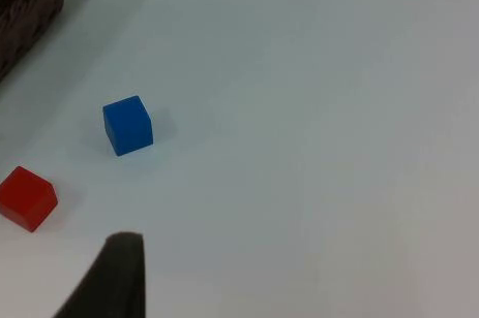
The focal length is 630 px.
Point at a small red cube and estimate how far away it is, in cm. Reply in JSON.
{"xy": [25, 197], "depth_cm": 42.2}
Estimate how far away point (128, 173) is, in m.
0.464
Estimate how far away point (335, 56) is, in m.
0.534
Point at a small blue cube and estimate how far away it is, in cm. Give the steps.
Position in the image: (127, 126)
Opposite edges: (119, 100), (137, 149)
Span in the image = √((137 - 119)² + (149 - 100)²) = 52 px
Real span ≈ 4.0 cm
Depth = focal length · real span / span in the image = 630 · 4.0 / 52 = 48.5 cm
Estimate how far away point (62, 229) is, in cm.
43.6
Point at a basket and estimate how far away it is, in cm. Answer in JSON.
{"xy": [18, 30], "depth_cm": 48.3}
